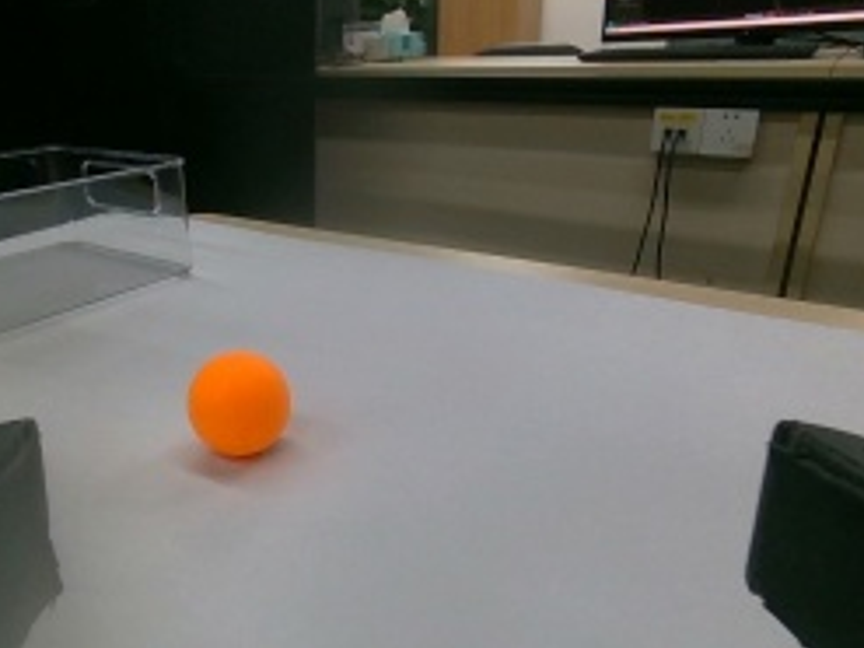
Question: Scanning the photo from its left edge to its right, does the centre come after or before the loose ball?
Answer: after

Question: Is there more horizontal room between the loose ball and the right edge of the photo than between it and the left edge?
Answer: yes

